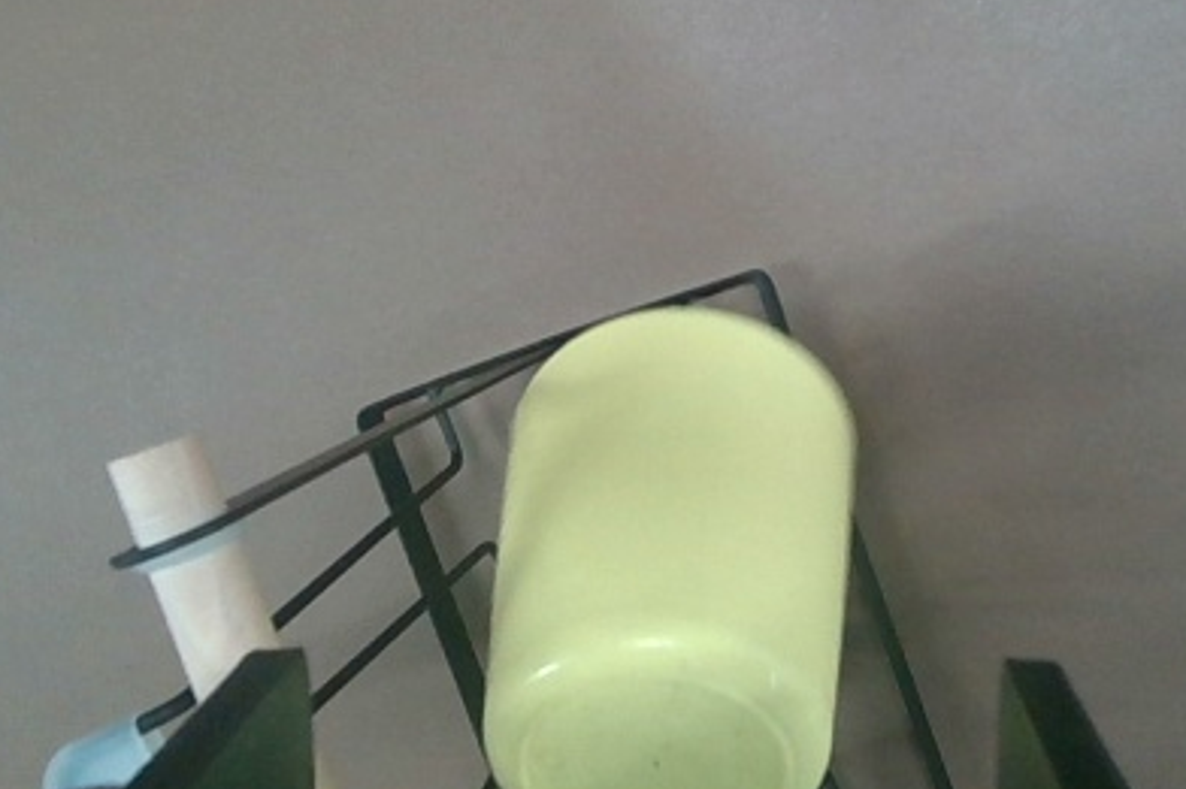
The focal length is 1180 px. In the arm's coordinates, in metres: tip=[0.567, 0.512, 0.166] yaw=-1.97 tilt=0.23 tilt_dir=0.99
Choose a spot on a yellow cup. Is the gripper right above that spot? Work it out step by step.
Yellow cup: pixel (670, 578)
Spot straight below the gripper: (672, 674)
Offset right in the picture ≈ -0.002 m
Offset up in the picture ≈ 0.011 m
Picture right, in the arm's axes = (cos(yaw), sin(yaw)) = (cos(-1.97), sin(-1.97)) = (-0.389, -0.921)
Picture up, in the arm's axes = (-sin(yaw), cos(yaw)) = (0.921, -0.389)
Move = offset right * picture right + offset up * picture up = -0.002 * (-0.389, -0.921) + 0.011 * (0.921, -0.389) = (0.011, -0.002) m
Goal = tip + move = (0.567, 0.512) + (0.011, -0.002) = (0.578, 0.510) m
Distance to move = sqrt(0.011^2 + (-0.002)^2) = 0.011 m
Lined up (within 0.02 m)? 0.011 < 0.02, so yes
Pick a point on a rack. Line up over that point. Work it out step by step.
Rack: pixel (422, 412)
Spot straight below the gripper: (672, 674)
Offset right in the picture ≈ -0.115 m
Offset up in the picture ≈ 0.005 m
Picture right, in the arm's axes = (cos(yaw), sin(yaw)) = (cos(-1.97), sin(-1.97)) = (-0.389, -0.921)
Picture up, in the arm's axes = (-sin(yaw), cos(yaw)) = (0.921, -0.389)
Move = offset right * picture right + offset up * picture up = -0.115 * (-0.389, -0.921) + 0.005 * (0.921, -0.389) = (0.049, 0.104) m
Goal = tip + move = (0.567, 0.512) + (0.049, 0.104) = (0.616, 0.616) m
Distance to move = sqrt(0.049^2 + 0.104^2) = 0.115 m
Already lined up (within 0.02 m)? 0.115 >= 0.02, so no
